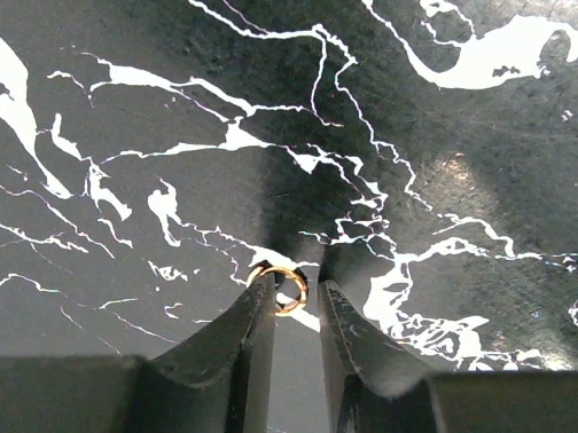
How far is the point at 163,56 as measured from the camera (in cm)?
11.9

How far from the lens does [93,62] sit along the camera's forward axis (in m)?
0.12

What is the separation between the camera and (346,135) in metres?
0.12

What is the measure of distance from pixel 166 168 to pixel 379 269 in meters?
0.07

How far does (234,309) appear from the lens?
0.11 metres

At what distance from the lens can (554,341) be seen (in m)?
0.15

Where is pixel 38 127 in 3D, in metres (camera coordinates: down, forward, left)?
(-0.026, 0.134, 0.073)

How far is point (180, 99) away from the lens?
12.4 centimetres

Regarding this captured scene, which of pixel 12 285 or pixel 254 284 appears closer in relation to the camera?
pixel 254 284

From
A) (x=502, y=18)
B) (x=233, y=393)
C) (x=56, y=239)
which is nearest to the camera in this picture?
(x=233, y=393)

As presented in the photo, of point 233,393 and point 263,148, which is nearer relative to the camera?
point 233,393

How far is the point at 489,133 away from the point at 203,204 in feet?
0.28

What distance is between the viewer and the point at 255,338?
9.3 cm

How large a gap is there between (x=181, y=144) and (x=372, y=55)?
58mm

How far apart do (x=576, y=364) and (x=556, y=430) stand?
0.15m

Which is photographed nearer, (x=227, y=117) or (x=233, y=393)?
(x=233, y=393)

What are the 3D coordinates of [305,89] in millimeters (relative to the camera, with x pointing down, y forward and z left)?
(-33, 119, -4)

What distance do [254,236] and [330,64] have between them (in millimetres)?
58

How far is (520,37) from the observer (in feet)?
0.35

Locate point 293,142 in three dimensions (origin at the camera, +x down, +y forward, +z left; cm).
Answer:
(-2.1, 12.6, -0.1)

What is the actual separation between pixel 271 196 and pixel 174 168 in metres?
0.03

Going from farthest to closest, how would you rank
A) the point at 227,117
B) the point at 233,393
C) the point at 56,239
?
the point at 56,239 → the point at 227,117 → the point at 233,393

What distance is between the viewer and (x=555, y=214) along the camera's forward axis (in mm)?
127
